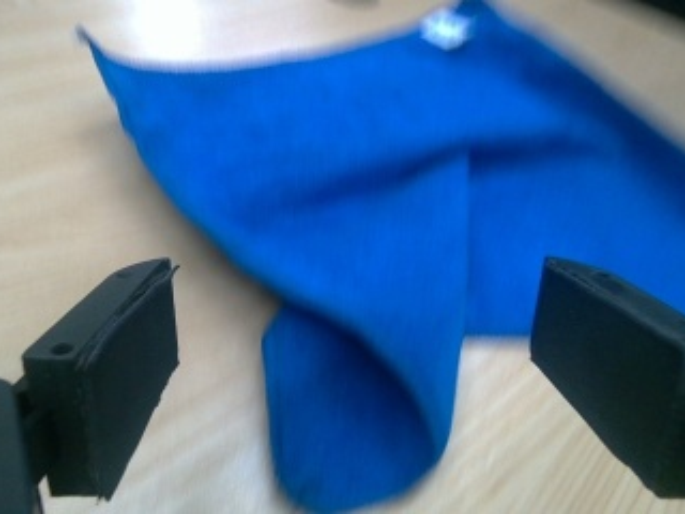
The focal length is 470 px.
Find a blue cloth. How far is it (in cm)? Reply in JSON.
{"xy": [388, 168], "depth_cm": 22.8}
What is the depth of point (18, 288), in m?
0.172
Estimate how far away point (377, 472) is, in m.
0.142
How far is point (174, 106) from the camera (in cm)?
24.0
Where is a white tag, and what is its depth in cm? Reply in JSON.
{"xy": [444, 26], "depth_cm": 33.7}
